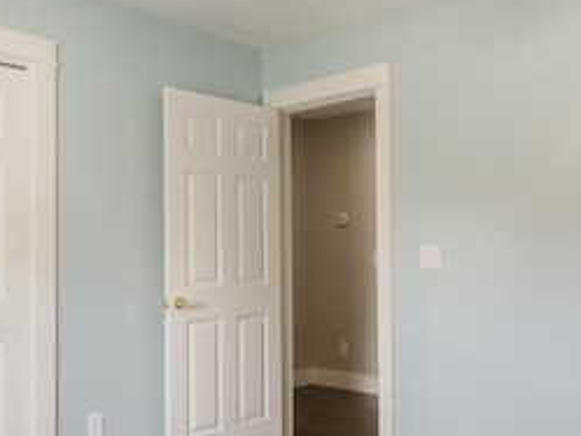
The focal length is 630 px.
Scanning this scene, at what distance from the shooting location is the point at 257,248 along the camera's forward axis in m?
3.79

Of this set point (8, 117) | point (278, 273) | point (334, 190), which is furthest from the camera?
point (334, 190)

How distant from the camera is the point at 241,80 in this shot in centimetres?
401

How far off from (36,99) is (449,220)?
2.03 meters

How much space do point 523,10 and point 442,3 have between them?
45cm

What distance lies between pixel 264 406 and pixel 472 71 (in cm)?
220

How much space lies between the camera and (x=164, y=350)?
3414mm

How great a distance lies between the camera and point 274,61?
4.07 metres

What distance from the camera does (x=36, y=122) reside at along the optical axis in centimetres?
309

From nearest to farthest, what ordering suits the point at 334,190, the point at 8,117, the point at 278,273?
the point at 8,117, the point at 278,273, the point at 334,190

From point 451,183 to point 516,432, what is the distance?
1.24 meters

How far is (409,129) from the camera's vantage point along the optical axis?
131 inches

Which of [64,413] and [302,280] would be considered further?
[302,280]

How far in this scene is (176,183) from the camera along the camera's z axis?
345cm

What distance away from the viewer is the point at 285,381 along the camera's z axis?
13.1 ft

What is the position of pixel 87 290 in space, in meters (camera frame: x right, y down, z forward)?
(-0.98, 0.37, 3.18)

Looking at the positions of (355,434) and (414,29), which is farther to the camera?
(355,434)

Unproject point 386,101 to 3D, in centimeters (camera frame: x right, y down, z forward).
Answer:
(53, -61, 344)

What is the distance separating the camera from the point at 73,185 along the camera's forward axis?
3182mm

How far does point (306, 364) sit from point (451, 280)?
319 cm

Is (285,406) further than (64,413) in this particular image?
Yes

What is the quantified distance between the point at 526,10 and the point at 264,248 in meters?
1.91

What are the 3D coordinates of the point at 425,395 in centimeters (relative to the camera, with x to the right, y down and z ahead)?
(71, 92, 313)
